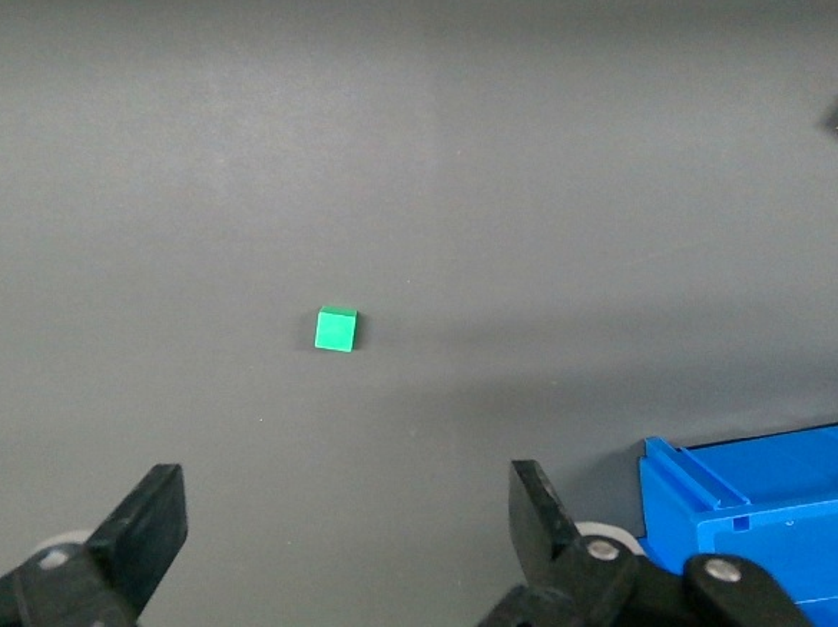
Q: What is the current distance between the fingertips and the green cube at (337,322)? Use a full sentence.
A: Measured at the fingertips, my distance to the green cube at (337,322) is 398 millimetres.
